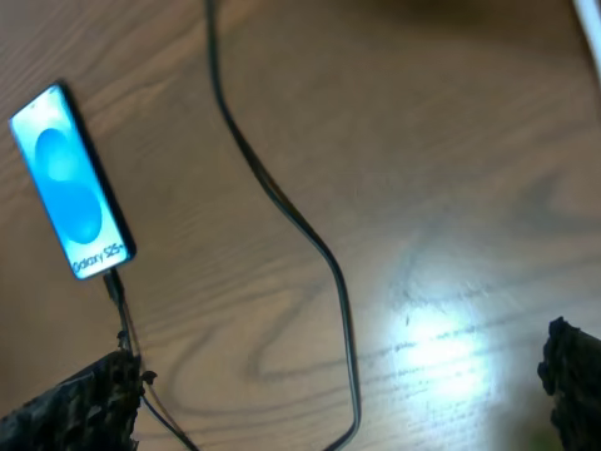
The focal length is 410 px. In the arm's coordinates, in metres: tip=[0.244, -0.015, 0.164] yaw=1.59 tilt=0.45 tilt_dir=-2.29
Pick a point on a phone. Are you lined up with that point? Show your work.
Phone: at (50, 137)
Going straight down, the gripper lands at: (418, 243)
Offset right in the picture ≈ -0.303 m
Offset up in the picture ≈ 0.074 m
Picture right, in the arm's axes = (cos(yaw), sin(yaw)) = (cos(1.59), sin(1.59)) = (-0.019, 1.000)
Picture up, in the arm's axes = (-sin(yaw), cos(yaw)) = (-1.000, -0.019)
Move = offset right · picture right + offset up · picture up = -0.303 · (-0.019, 1.000) + 0.074 · (-1.000, -0.019) = (-0.068, -0.304) m
New position = tip + move = (0.244, -0.015) + (-0.068, -0.304) = (0.176, -0.319) m
Length of the move = √((-0.068)² + (-0.304)²) = 0.312 m
Lined up (within 0.02 m)? 0.312 ≥ 0.02, so no
